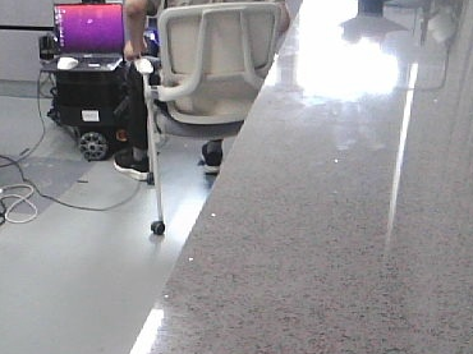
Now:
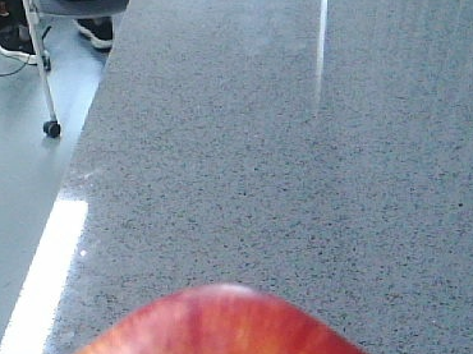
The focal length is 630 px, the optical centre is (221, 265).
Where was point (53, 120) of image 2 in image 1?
[159, 220]
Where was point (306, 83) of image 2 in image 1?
[382, 169]
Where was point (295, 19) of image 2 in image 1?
[377, 130]
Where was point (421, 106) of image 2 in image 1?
[471, 188]
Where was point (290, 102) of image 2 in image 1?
[369, 179]
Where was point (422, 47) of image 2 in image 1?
out of view
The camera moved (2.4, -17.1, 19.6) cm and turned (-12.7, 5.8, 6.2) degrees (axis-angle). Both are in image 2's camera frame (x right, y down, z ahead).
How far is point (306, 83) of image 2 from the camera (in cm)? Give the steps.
Same point in image 1: (382, 169)
Lens distortion: small
Without the rotation = (382, 169) rotated by (12.7, -5.8, -6.2) degrees = (304, 8)
Shift in y = 8 - 83 = -75 px
Pixels from centre = 8 - 265 = -257 px
Depth = (focal length * move down - pixels from centre * move ahead) / shift = (630 * (-17.1) - (-257) * 19.6) / (-75) = (-10773 - (-5037.2)) / (-75) = -5735.8 / (-75) = 76.5 cm
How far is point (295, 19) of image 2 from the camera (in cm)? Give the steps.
Same point in image 1: (377, 130)
Lens distortion: small
Without the rotation = (377, 130) rotated by (12.7, -5.8, -6.2) degrees = (296, -36)
Shift in y = -36 - 19 = -55 px
Pixels from centre = -36 - 265 = -301 px
Depth = (focal length * move down - pixels from centre * move ahead) / shift = (630 * (-17.1) - (-301) * 19.6) / (-55) = (-10773 - (-5899.6)) / (-55) = -4873.4 / (-55) = 88.6 cm
